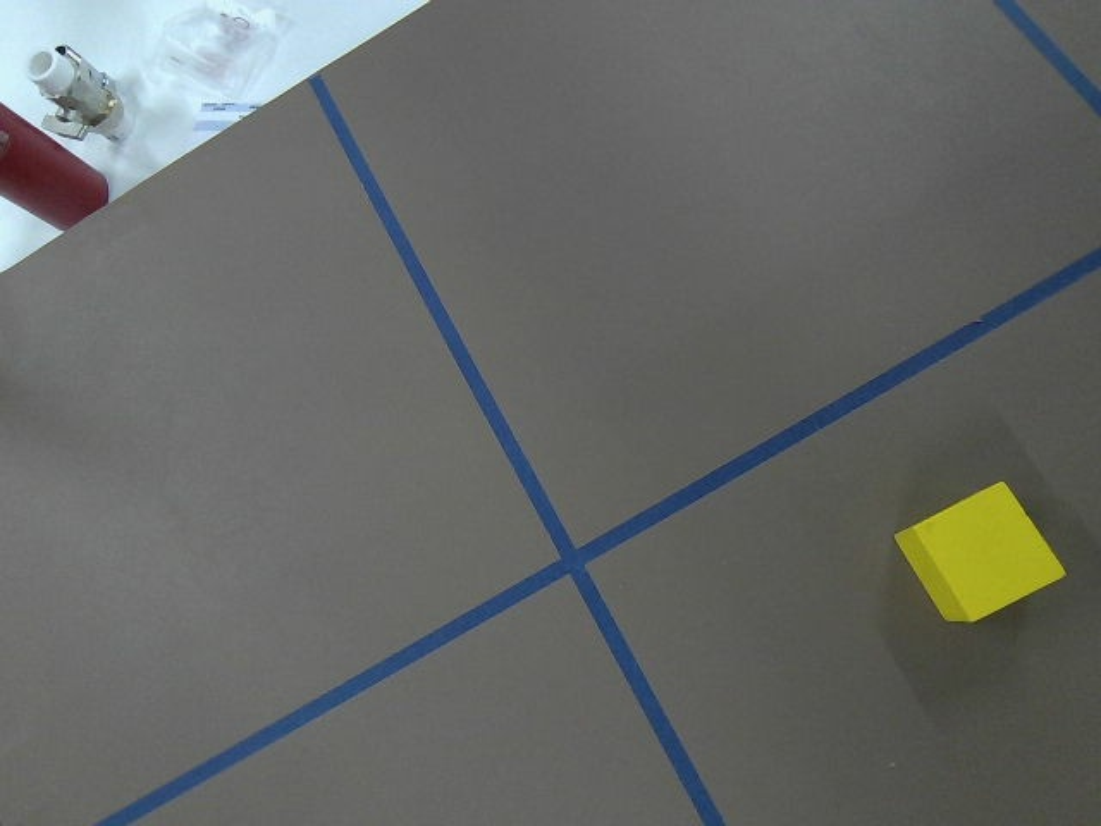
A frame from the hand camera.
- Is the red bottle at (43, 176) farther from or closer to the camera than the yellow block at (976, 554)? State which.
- farther
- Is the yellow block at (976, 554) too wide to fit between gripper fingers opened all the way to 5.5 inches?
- no
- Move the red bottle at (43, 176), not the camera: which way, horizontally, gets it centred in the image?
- right
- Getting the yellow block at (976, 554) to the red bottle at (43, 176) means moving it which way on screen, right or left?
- left
